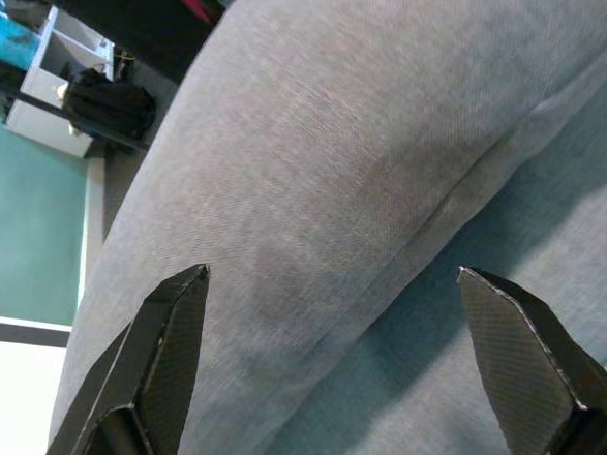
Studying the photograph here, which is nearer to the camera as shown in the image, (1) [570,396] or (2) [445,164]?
(1) [570,396]

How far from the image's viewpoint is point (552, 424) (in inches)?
2.89

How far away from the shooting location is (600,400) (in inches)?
2.68

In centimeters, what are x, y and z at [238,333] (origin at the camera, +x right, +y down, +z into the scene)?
(-2.6, 4.1, 16.5)

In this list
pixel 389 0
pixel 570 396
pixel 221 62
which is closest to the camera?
pixel 570 396

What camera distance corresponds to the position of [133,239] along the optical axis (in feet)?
0.668

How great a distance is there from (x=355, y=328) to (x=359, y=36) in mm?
120

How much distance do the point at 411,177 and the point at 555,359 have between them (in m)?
0.088

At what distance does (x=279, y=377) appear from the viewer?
185 mm

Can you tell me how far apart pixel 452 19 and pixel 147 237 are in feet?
0.502

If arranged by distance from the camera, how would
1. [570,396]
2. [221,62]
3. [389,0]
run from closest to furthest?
[570,396] → [389,0] → [221,62]

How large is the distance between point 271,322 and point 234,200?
0.164 ft

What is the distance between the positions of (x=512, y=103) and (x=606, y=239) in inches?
2.99

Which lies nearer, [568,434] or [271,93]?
[568,434]

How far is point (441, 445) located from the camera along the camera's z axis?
0.632ft

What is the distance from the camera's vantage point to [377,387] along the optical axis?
0.213 m

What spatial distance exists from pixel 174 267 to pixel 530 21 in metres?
0.161

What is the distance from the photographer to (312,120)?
0.153 m

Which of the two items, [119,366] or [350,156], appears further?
[350,156]

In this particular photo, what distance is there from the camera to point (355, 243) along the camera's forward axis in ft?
0.517

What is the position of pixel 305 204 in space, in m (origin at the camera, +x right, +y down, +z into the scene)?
(0.001, -0.009, 0.153)

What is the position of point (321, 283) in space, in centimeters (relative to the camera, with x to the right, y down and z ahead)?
(0.7, 2.1, 16.1)

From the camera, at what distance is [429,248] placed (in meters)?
0.176
